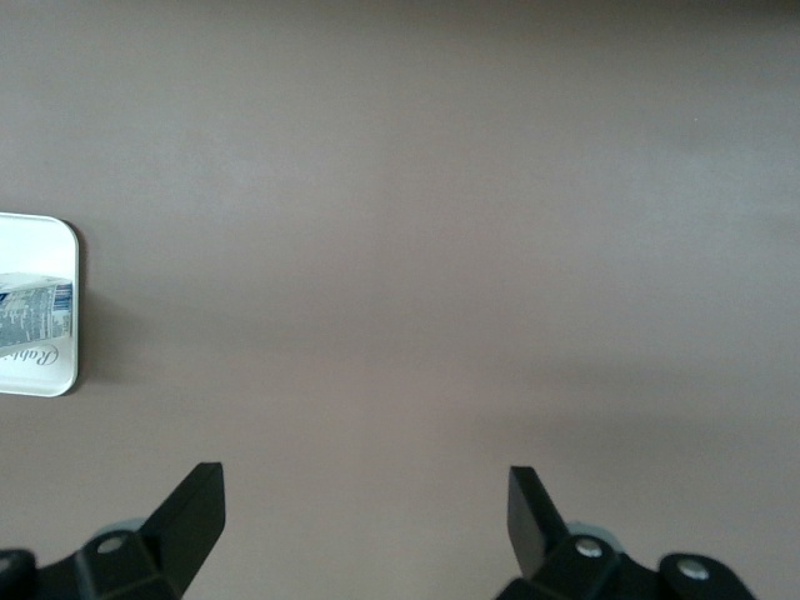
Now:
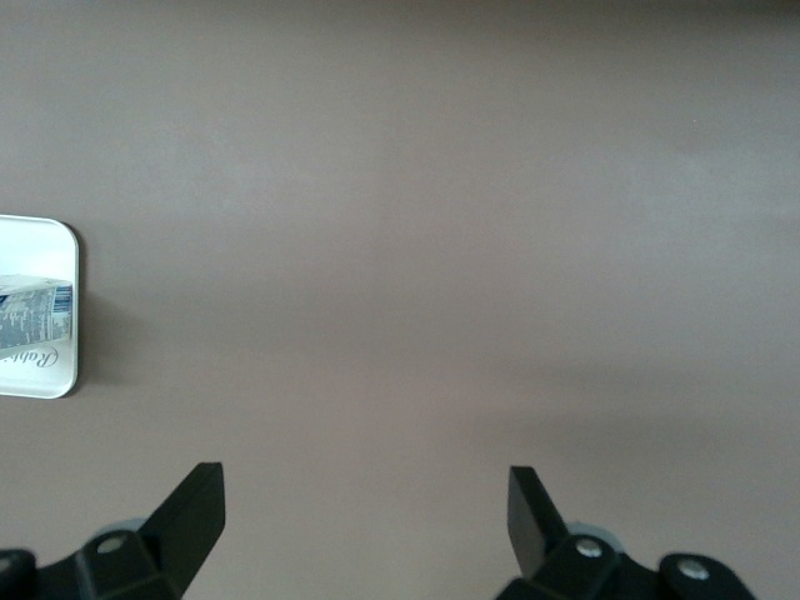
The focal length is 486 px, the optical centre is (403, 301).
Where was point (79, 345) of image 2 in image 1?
[79, 343]
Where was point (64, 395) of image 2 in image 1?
[64, 393]
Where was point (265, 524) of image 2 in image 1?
[265, 523]
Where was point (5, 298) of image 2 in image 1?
[5, 296]
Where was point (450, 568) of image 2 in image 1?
[451, 567]
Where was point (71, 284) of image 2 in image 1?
[71, 282]
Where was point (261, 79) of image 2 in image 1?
[262, 77]
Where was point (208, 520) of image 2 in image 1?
on the gripper
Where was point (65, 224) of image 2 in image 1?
[65, 222]
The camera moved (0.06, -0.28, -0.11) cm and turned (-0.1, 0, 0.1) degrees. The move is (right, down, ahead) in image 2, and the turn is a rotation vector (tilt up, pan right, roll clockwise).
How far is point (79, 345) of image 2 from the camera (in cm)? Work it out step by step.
Match in image 1: (79, 343)
Lens distortion: small
Corrected for the turn = (79, 343) rotated by (0.1, 0, -0.1) degrees = (79, 343)
Disparity in y = 343 − 345 = -2 px, too small to triangulate
Estimated depth ≈ 59.4 cm
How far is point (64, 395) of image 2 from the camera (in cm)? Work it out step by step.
Match in image 1: (64, 393)
Lens distortion: small
Corrected for the turn = (64, 393) rotated by (0.1, 0, -0.1) degrees = (64, 393)
Disparity in y = 393 − 395 = -2 px, too small to triangulate
Estimated depth ≈ 60.2 cm
